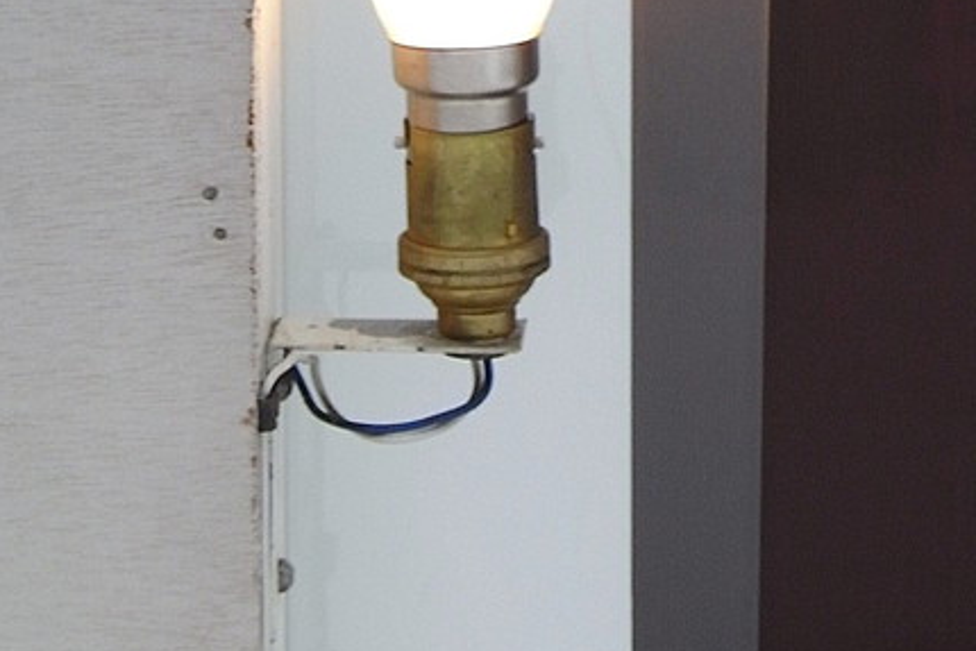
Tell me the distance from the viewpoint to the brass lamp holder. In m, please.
0.832 m
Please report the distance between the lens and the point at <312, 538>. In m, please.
0.939 m
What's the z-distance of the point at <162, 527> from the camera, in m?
0.864 m
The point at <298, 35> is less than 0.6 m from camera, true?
no
